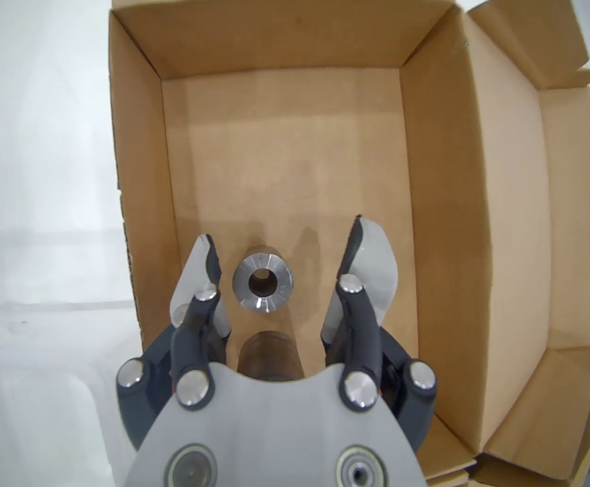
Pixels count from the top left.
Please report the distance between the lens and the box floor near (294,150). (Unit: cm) 17.8
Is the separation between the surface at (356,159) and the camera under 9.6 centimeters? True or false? False.
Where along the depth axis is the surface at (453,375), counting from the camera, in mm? 171
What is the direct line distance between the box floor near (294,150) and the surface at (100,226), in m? 0.170
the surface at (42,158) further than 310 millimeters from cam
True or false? False.
